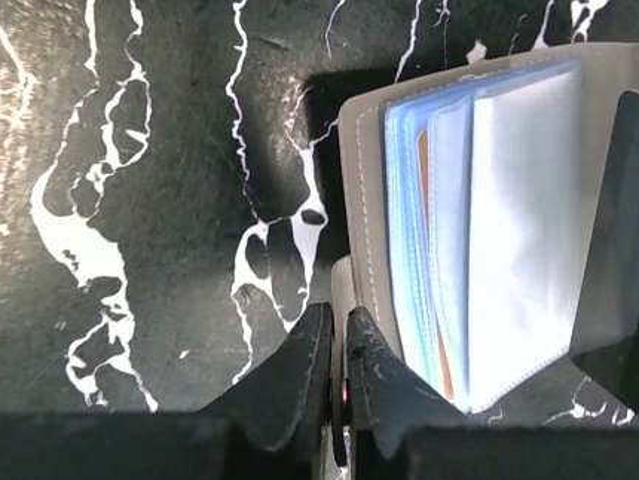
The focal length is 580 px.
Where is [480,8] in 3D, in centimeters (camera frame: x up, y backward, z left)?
(6.4, -15.8, -4.5)

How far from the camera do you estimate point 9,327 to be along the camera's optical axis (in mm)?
163

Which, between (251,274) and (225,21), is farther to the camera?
(251,274)

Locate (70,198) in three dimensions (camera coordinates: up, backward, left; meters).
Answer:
(0.011, -0.154, 0.065)

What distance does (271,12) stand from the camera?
148 millimetres

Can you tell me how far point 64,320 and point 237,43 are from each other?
0.090m

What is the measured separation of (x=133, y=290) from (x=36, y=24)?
7.2cm

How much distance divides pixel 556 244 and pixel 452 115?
0.176 feet

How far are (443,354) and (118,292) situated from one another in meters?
0.095

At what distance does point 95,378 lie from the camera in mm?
174

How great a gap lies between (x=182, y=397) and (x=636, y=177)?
14.7 cm

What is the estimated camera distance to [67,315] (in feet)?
0.542

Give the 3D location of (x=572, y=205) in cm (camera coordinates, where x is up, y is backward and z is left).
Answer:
(1.0, -17.0, -7.6)

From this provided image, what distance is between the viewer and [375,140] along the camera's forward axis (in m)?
0.154

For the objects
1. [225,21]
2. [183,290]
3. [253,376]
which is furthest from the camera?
[183,290]

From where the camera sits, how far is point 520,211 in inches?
6.46

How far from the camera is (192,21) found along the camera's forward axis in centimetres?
14.5

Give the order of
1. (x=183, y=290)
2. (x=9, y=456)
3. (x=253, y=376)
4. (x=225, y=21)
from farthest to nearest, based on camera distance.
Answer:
(x=183, y=290), (x=225, y=21), (x=253, y=376), (x=9, y=456)

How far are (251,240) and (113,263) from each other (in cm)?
3.8

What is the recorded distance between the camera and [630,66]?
155mm

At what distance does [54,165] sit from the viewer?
15.0 cm

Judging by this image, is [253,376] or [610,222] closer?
[253,376]

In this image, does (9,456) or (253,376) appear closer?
(9,456)
